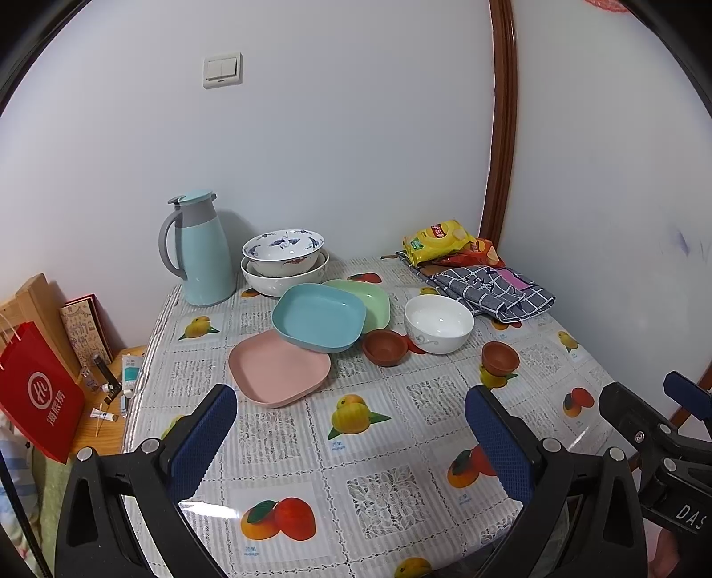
nearest pick (pixel 225,372, pixel 410,474): pixel 410,474
more remote of pixel 499,384 and pixel 180,288: pixel 180,288
depth reading for pixel 348,284: 560 millimeters
pixel 227,222 depth from viewpoint: 596 millimeters
measured depth of pixel 514,297: 551 millimeters
